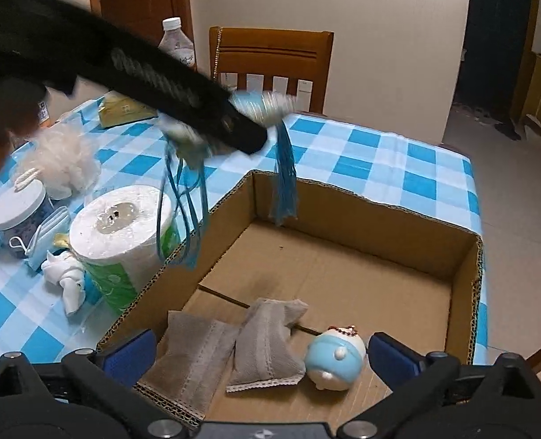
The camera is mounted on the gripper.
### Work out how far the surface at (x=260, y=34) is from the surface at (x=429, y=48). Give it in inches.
approx. 50.8 in

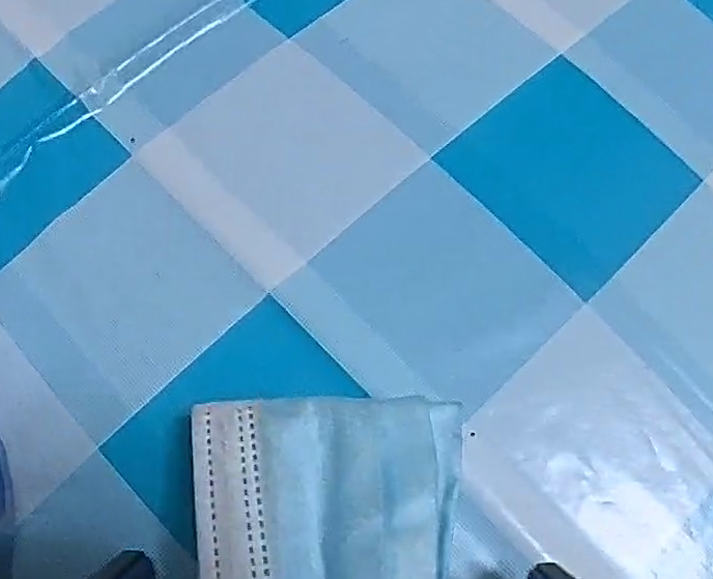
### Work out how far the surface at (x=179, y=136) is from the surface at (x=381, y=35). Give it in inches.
approx. 2.6 in

